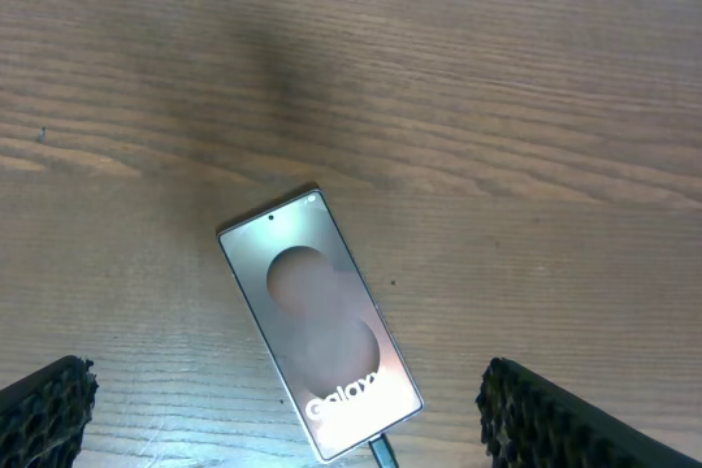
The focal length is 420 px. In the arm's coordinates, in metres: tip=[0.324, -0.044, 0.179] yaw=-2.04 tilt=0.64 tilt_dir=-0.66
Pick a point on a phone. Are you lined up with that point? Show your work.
Phone: pixel (341, 365)
Spot straight below the gripper: (247, 331)
Error right in the image ≈ 0.060 m
Error up in the image ≈ -0.020 m
Image right, in the arm's axes = (cos(yaw), sin(yaw)) = (cos(-2.04), sin(-2.04)) = (-0.452, -0.892)
Image up, in the arm's axes = (-sin(yaw), cos(yaw)) = (0.892, -0.452)
Move = error right · image right + error up · image up = 0.060 · (-0.452, -0.892) + (-0.020) · (0.892, -0.452) = (-0.045, -0.044) m
Goal = tip + move = (0.324, -0.044) + (-0.045, -0.044) = (0.279, -0.088) m
Distance to move = √((-0.045)² + (-0.044)²) = 0.063 m
Lined up (within 0.02 m)? 0.063 ≥ 0.02, so no
